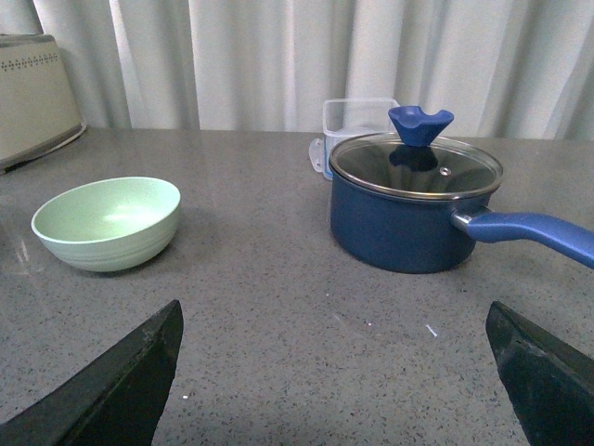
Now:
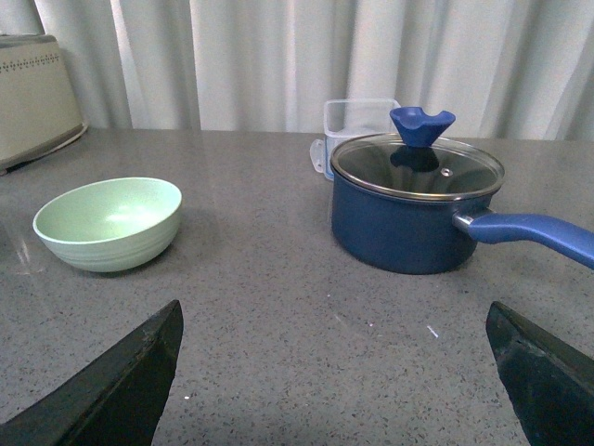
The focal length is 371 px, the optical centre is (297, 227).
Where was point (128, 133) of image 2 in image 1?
[127, 132]
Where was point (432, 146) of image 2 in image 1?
[431, 145]
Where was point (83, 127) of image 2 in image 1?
[82, 127]
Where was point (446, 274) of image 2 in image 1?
[445, 273]
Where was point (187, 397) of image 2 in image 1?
[185, 396]
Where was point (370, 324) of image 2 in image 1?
[369, 323]
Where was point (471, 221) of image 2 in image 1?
[469, 220]
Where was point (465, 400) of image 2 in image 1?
[463, 399]
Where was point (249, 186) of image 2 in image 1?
[248, 185]
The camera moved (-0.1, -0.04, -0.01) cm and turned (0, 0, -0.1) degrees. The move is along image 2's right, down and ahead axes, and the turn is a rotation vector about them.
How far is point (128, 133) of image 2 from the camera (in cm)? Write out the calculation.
In image 1: (127, 132)
Lens distortion: small
Corrected for the turn = (127, 132) rotated by (0, 0, 0.1) degrees = (127, 132)
Parallax in x = 127 - 128 = -1 px, too small to triangulate
Estimated depth: about 75.8 cm
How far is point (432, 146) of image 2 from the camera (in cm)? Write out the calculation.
In image 1: (431, 145)
Lens distortion: small
Corrected for the turn = (431, 145) rotated by (0, 0, 0.1) degrees = (431, 145)
Parallax in x = 431 - 432 = -1 px, too small to triangulate
Estimated depth: about 40.0 cm
